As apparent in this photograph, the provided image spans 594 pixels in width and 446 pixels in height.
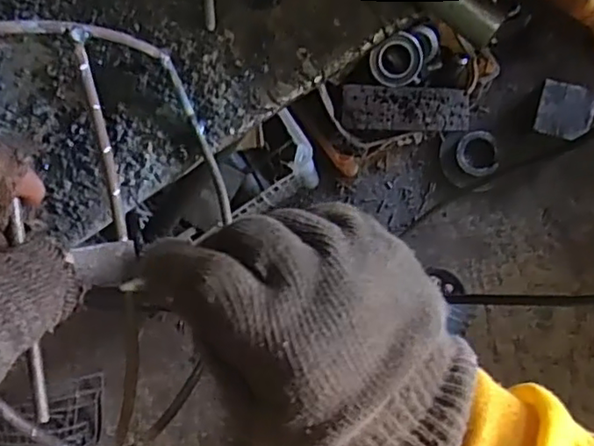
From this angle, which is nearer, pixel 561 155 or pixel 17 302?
pixel 17 302

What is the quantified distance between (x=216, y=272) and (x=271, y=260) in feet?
0.067

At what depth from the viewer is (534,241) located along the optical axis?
117.4cm

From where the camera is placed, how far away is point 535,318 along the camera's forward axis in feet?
3.841

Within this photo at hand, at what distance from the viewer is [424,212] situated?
1.191m

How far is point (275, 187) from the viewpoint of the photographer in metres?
1.042

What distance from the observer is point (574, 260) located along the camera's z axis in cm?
115.6

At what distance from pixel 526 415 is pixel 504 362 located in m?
0.964

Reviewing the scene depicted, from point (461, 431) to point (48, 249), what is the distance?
169 millimetres

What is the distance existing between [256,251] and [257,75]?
147 mm

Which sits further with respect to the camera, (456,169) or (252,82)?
(456,169)

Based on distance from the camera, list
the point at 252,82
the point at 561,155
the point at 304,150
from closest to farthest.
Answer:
the point at 252,82
the point at 304,150
the point at 561,155

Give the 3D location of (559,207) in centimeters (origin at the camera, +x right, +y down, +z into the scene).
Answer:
(49.6, -2.9, 116.2)

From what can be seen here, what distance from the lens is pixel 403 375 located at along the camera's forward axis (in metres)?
0.227

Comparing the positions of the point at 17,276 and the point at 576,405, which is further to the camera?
the point at 576,405

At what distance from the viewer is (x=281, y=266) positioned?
22.3 cm

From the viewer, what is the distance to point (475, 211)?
3.881ft

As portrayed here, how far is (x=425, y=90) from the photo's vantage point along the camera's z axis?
3.360 ft

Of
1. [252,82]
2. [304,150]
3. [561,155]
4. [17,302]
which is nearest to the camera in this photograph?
[17,302]

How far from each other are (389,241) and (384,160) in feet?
3.156

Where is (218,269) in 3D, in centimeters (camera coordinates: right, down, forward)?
(-2.8, 1.7, 22.2)

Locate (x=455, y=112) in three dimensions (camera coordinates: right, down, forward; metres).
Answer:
(0.262, -0.182, 1.017)

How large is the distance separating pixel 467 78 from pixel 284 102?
30.74 inches
